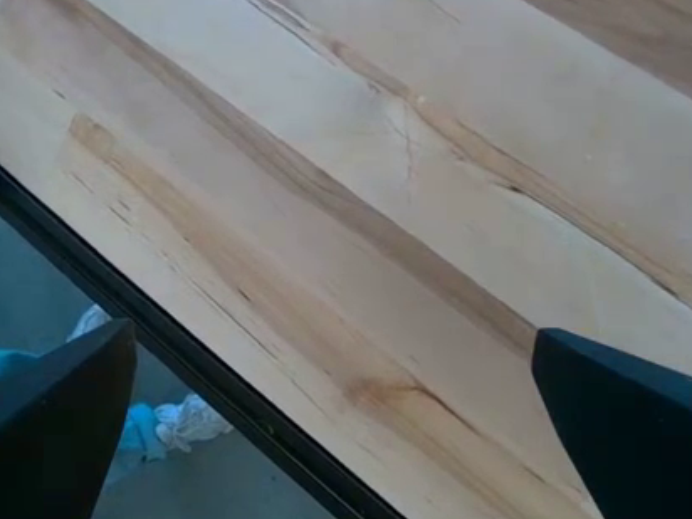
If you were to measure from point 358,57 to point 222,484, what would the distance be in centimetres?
104.5

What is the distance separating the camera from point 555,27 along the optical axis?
0.190 metres

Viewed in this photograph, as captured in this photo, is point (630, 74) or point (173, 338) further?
point (173, 338)

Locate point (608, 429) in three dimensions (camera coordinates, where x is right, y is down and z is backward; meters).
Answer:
(0.042, 0.027, -0.091)

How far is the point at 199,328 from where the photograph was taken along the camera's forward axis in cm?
24.3

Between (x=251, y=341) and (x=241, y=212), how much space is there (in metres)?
0.057

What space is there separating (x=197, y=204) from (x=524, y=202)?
5.26 inches

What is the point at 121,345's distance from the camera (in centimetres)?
9.4

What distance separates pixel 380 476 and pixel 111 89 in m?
0.207

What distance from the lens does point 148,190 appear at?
0.791 ft

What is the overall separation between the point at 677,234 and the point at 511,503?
0.114 meters

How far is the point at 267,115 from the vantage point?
0.221m

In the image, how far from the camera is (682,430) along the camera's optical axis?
78 mm

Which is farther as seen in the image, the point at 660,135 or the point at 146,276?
the point at 146,276

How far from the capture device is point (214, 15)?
222 mm

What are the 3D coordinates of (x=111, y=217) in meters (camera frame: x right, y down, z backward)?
(-0.111, -0.020, -0.248)

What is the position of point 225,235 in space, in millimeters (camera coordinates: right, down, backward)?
(-53, -10, -233)

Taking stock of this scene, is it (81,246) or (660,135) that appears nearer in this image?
(660,135)

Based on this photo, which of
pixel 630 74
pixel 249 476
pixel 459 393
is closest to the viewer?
pixel 630 74

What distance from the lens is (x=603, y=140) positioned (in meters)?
0.191

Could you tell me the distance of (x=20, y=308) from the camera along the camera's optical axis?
4.222ft

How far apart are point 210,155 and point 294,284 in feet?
0.218

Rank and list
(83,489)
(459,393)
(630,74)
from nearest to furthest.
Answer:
1. (83,489)
2. (630,74)
3. (459,393)
